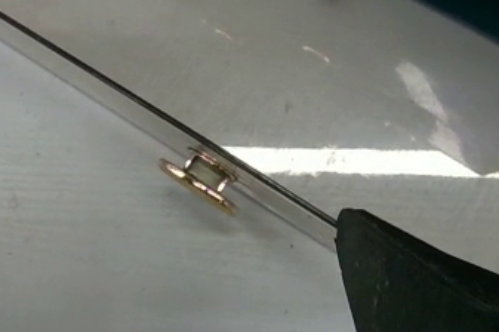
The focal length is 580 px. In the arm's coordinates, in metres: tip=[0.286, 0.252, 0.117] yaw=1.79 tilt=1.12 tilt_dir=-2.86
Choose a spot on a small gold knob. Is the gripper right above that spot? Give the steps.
Small gold knob: at (203, 175)
Going straight down, the gripper lands at: (195, 261)
Error right in the image: about 0.006 m
Error up in the image: about 0.033 m
Image right, in the arm's axes = (cos(yaw), sin(yaw)) = (cos(1.79), sin(1.79)) = (-0.217, 0.976)
Image up, in the arm's axes = (-sin(yaw), cos(yaw)) = (-0.976, -0.217)
Move = error right * image right + error up * image up = 0.006 * (-0.217, 0.976) + 0.033 * (-0.976, -0.217) = (-0.034, -0.001) m
Goal = tip + move = (0.286, 0.252) + (-0.034, -0.001) = (0.252, 0.251) m
Distance to move = sqrt((-0.034)^2 + (-0.001)^2) = 0.034 m
Lined up (within 0.02 m)? 0.034 >= 0.02, so no
